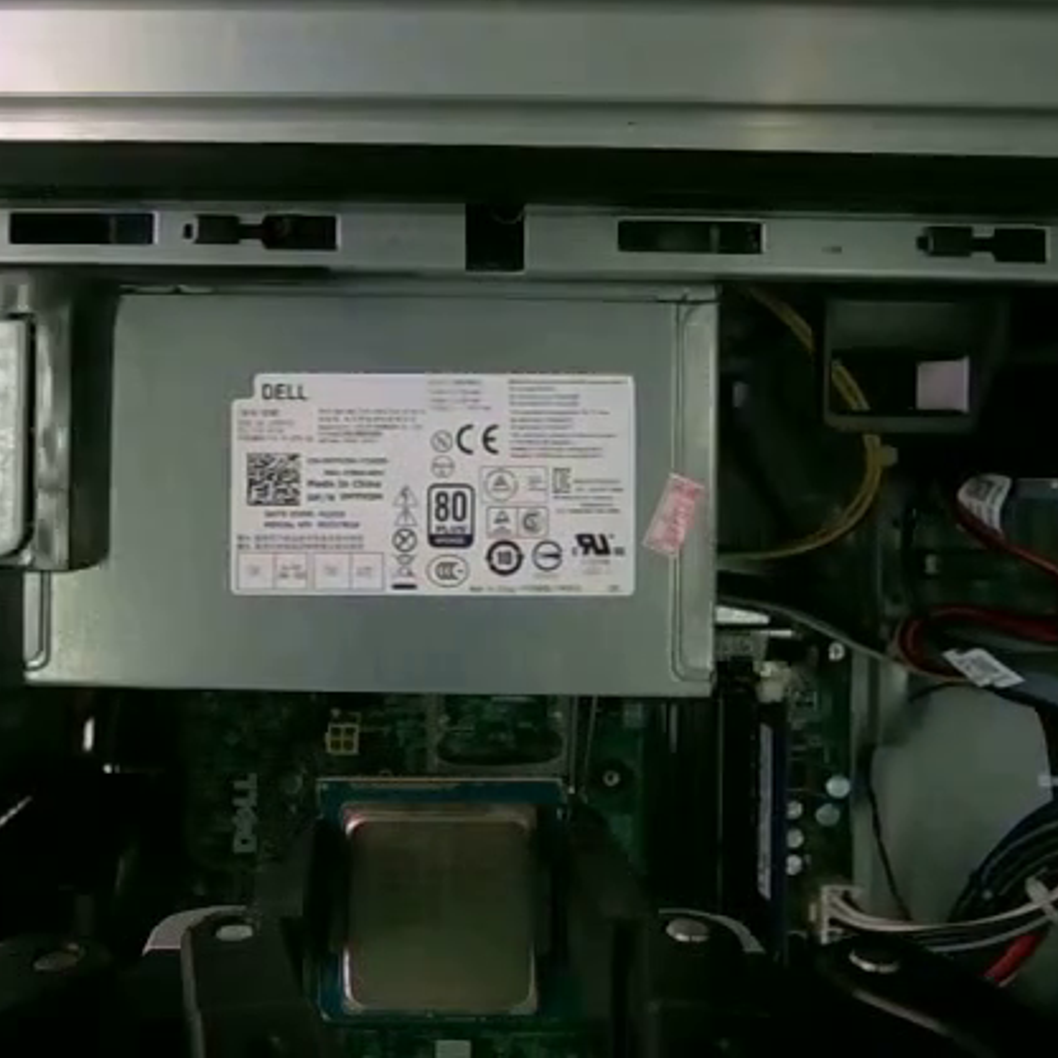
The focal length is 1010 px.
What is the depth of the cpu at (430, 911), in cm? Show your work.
True span ≈ 2.8 cm
Endpoints: (347, 911), (535, 911)
Apparent span = 535 - 347 = 188 px
Distance = focal length · true span / apparent span = 1010 · 2.8 / 188 = 15.0 cm
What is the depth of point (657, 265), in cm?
18.6
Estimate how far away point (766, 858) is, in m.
0.313
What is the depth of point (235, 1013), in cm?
9.0
